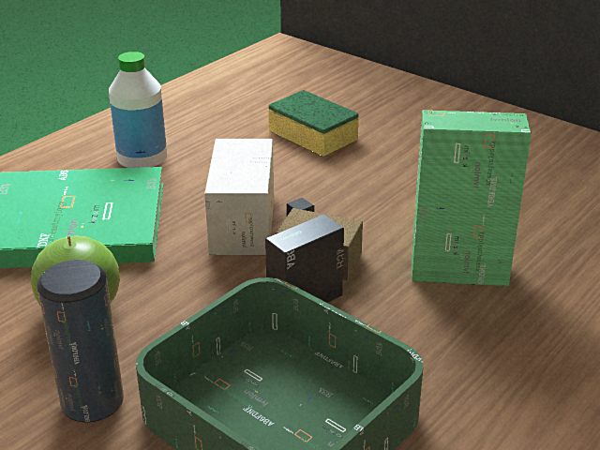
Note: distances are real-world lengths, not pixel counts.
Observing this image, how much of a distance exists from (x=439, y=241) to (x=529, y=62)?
451mm

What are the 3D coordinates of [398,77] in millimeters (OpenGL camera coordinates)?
(144, 216, -1355)

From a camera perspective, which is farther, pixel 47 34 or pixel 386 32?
pixel 47 34

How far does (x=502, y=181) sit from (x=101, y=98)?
83.03 inches

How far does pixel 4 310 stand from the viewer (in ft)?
2.952

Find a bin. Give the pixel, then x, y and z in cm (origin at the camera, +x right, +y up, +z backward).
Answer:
(278, 377), at (-1.9, -13.4, -81.5)

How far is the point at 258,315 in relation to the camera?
86.1 cm

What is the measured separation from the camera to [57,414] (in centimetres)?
78.1

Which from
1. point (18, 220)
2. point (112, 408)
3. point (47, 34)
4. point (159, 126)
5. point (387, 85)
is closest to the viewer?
point (112, 408)

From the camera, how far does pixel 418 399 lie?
0.751 meters

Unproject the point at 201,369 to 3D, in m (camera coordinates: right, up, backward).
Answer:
(-0.088, -0.128, -0.823)

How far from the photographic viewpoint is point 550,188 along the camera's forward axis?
1.088 metres

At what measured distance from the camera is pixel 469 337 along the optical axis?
2.835ft

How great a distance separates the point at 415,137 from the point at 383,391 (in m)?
0.480

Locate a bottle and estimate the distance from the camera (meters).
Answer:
[137, 114], 1.093 meters

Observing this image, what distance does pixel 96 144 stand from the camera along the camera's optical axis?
1184 millimetres

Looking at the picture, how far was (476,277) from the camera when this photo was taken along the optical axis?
0.926m

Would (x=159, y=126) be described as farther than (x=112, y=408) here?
Yes

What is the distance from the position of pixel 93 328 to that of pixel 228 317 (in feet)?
0.479
